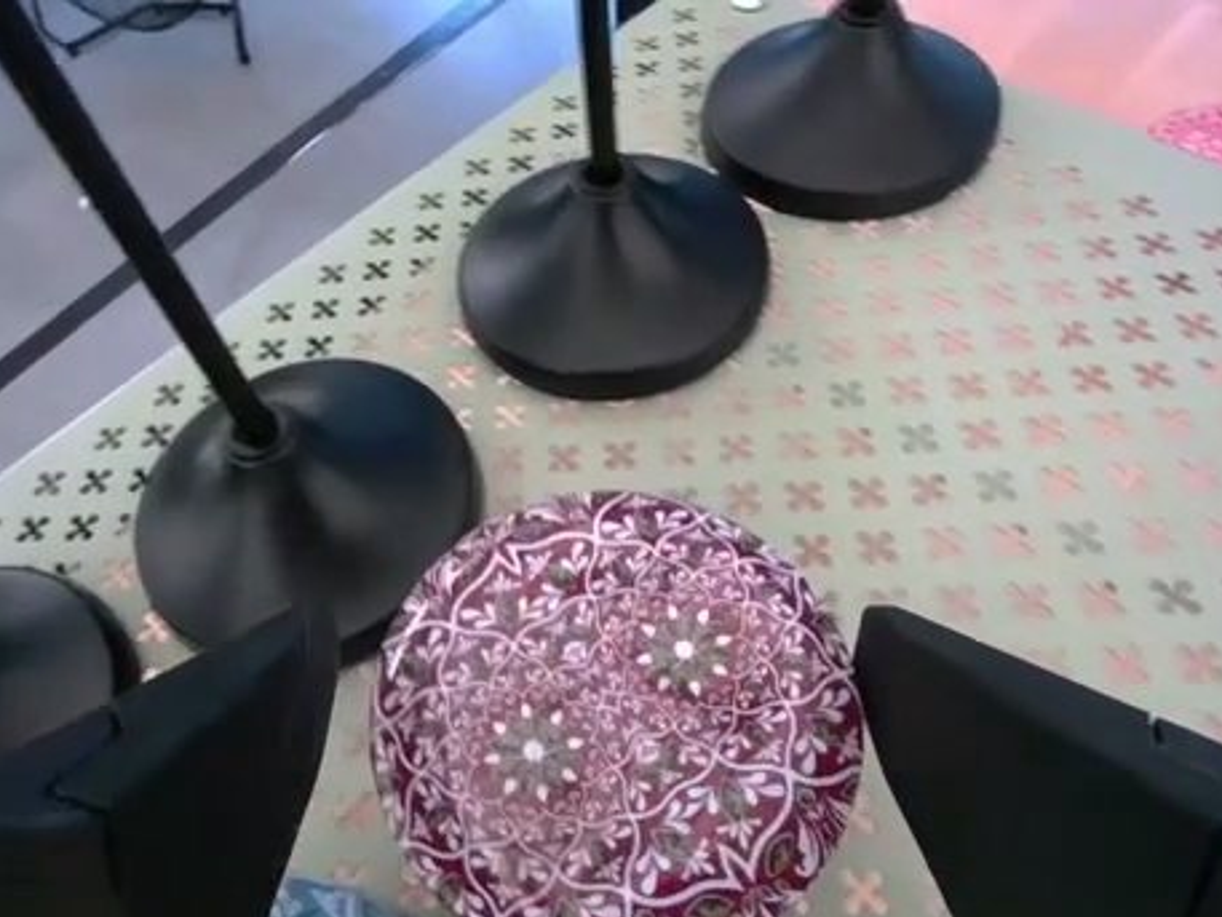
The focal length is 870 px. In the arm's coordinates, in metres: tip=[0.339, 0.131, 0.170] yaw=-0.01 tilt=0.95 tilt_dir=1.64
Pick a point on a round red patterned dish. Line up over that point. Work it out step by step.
Round red patterned dish: pixel (621, 709)
Spot straight below the gripper: (593, 640)
Offset right in the image: about 0.003 m
Offset up in the image: about -0.011 m
Image right, in the arm's axes = (cos(yaw), sin(yaw)) = (cos(-0.01), sin(-0.01)) = (1.000, -0.010)
Image up, in the arm's axes = (-sin(yaw), cos(yaw)) = (0.010, 1.000)
Move = offset right * image right + offset up * image up = 0.003 * (1.000, -0.010) + (-0.011) * (0.010, 1.000) = (0.003, -0.011) m
New position = tip + move = (0.339, 0.131) + (0.003, -0.011) = (0.342, 0.120) m
Length of the move = sqrt(0.003^2 + (-0.011)^2) = 0.011 m
Lined up already (within 0.02 m)? 0.011 < 0.02, so yes
